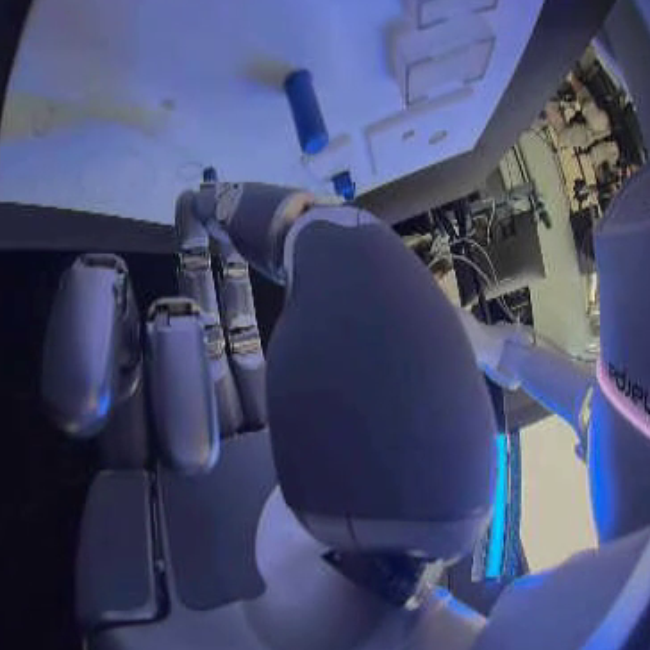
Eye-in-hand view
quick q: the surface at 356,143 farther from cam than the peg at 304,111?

yes

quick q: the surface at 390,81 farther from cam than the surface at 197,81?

yes

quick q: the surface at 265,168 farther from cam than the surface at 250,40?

yes

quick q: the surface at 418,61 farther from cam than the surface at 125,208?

no

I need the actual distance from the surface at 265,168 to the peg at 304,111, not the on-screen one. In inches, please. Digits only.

4.2

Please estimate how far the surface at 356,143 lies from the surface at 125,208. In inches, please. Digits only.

8.9

